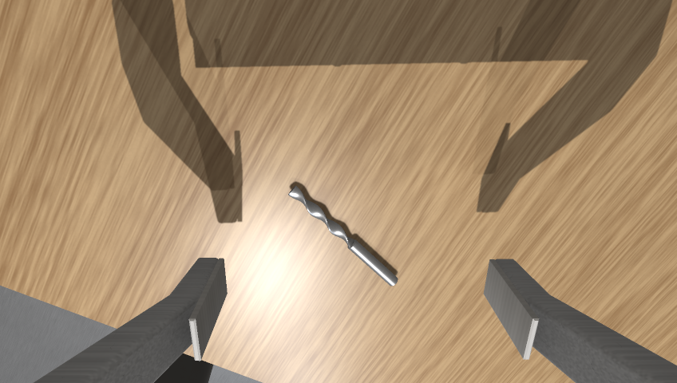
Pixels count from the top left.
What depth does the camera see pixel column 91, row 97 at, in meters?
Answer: 0.124 meters
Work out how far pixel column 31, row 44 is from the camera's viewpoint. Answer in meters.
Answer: 0.118 meters
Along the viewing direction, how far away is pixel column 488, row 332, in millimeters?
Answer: 169 millimeters
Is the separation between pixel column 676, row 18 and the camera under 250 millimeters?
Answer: Yes
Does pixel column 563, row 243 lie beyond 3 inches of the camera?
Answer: Yes
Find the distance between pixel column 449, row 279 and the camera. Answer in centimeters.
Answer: 15.8 centimeters
